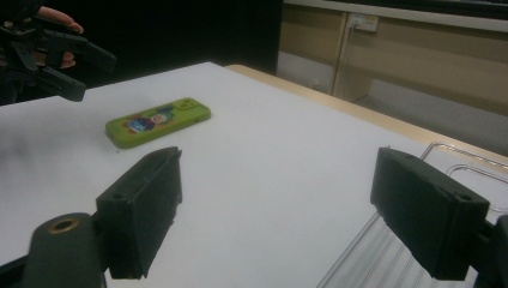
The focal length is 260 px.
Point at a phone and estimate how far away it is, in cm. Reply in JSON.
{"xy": [140, 127], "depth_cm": 38.4}
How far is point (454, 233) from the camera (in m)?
0.067
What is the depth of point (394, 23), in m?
1.427
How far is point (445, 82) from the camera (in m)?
1.389
